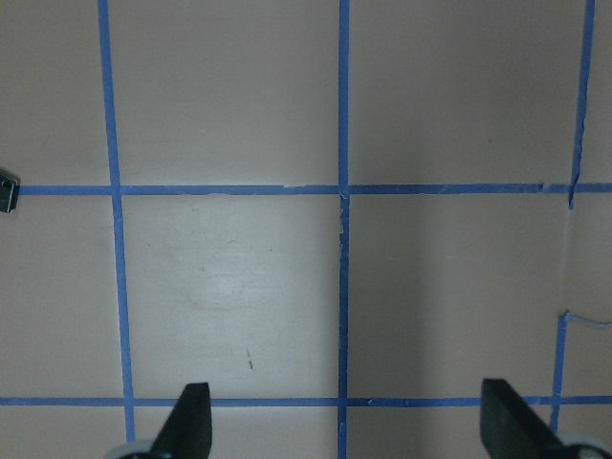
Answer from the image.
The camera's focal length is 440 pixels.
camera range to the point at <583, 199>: 47 cm
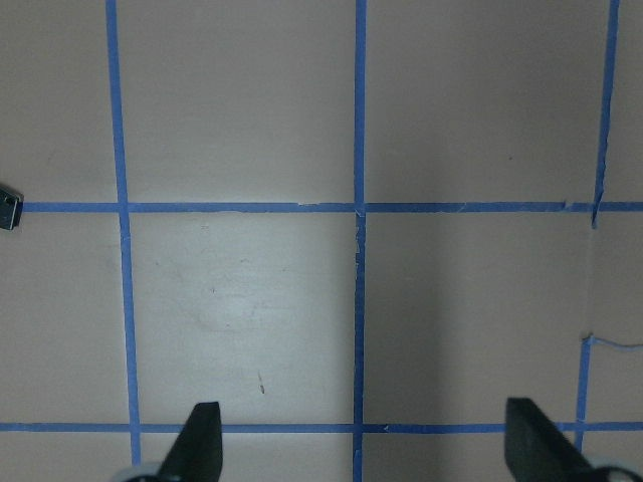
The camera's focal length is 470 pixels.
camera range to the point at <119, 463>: 51 cm
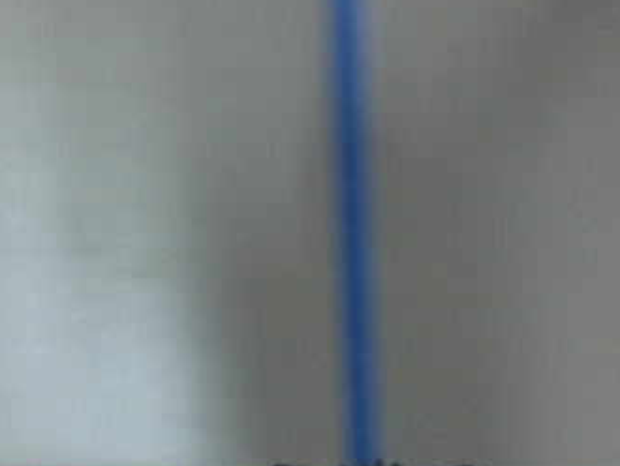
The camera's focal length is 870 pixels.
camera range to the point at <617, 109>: 26 cm
